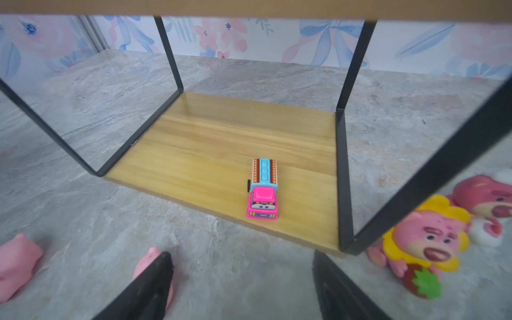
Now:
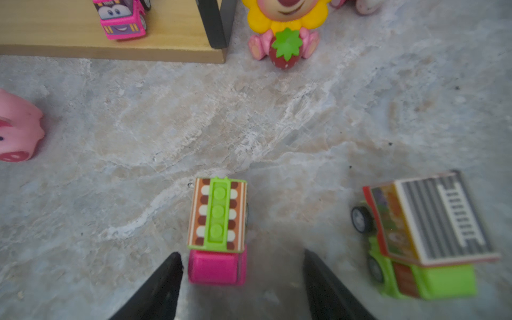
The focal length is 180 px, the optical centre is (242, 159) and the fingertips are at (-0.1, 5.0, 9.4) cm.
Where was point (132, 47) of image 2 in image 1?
[263, 226]
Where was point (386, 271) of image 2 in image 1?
out of view
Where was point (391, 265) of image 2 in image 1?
out of view
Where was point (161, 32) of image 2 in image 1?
[287, 218]
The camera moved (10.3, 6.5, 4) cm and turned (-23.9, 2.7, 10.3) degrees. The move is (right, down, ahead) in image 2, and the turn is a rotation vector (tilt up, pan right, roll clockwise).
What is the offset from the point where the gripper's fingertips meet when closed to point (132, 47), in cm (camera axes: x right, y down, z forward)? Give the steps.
In image 1: (263, 226)
Lens distortion: small
With the camera's turn undone = (263, 226) rotated by (23.9, -2.7, -10.3) degrees = (258, 145)
Shift in x = 258 − 132 = 126 px
Pixels from centre = 258 − 242 = 16 px
Depth = (focal length × move right − pixels from centre × move ahead) ÷ shift = (180 × 10.3 − 16 × 4) ÷ 126 = (1854 − 64) ÷ 126 = 1790 ÷ 126 = 14.2 cm
Right of the camera ≈ -8.6 cm
Down from the camera ≈ -8.3 cm
Offset = (right, down, depth) − fingertips = (-8.6, -8.3, 14.2) − (-0.1, 5.0, 9.4) = (-8.5, -13.3, 4.8) cm
Would closing now pinch that exact spot? no
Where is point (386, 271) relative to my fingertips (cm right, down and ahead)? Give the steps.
In image 1: out of view, so can't triangulate
Depth ≈ 8.4 cm
Right of the camera ≈ 6.8 cm
Down from the camera ≈ 4.9 cm
Offset = (right, down, depth) − fingertips = (6.8, 4.9, 8.4) − (-0.1, 5.0, 9.4) = (6.9, -0.1, -1.0) cm
Would closing now pinch that exact spot? no
